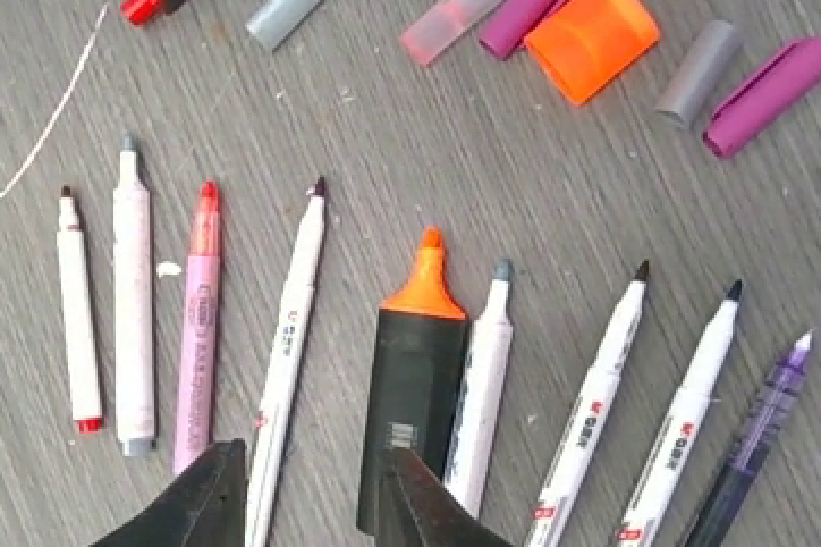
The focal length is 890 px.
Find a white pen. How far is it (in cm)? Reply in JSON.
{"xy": [679, 432], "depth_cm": 26.8}
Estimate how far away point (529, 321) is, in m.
0.284
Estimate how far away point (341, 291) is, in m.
0.298
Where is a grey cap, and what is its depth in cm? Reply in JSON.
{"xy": [713, 51], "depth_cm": 26.2}
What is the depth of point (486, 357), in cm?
28.0
